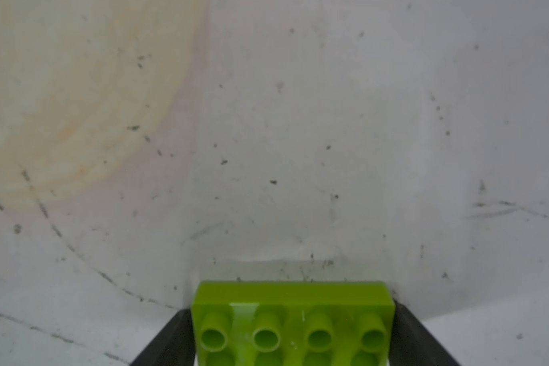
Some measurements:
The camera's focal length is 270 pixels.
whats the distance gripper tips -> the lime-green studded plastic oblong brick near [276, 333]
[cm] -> roughly 1.4 cm
